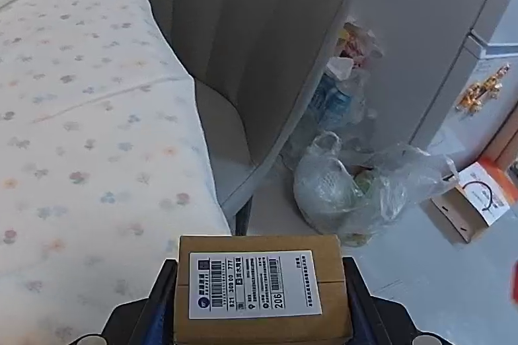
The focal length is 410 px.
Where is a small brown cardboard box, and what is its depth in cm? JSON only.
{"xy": [236, 342], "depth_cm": 9.7}
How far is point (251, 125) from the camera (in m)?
0.65
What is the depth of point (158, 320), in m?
0.09
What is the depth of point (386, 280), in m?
1.03
